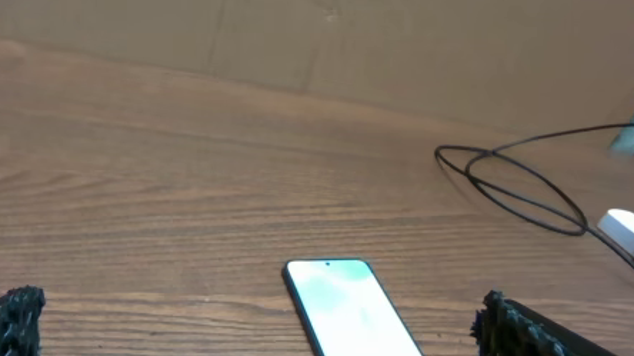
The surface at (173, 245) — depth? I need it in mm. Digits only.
337

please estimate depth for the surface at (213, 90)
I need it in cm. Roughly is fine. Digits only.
58

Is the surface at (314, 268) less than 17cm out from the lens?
no

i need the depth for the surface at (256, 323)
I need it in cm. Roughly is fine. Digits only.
31

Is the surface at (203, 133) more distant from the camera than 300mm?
yes

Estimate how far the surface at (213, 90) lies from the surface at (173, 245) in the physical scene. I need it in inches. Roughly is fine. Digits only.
11

